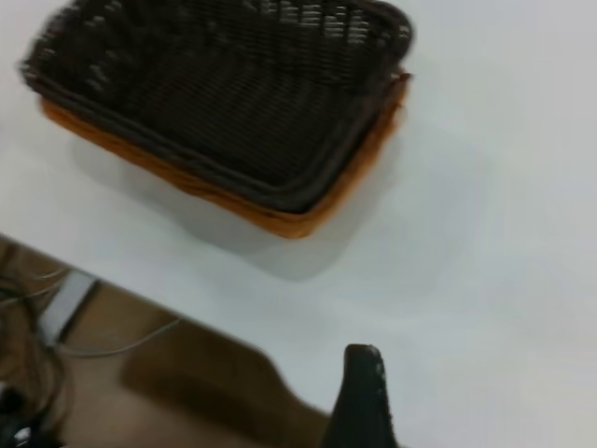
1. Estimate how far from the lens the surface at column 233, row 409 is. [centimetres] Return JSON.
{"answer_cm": 134.1}
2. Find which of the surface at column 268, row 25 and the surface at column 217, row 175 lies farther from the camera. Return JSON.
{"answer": "surface at column 268, row 25"}
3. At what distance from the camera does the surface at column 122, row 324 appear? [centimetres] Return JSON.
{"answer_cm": 145.7}
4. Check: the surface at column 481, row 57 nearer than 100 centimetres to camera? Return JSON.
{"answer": true}
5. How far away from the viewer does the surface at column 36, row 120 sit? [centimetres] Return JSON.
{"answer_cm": 60.8}
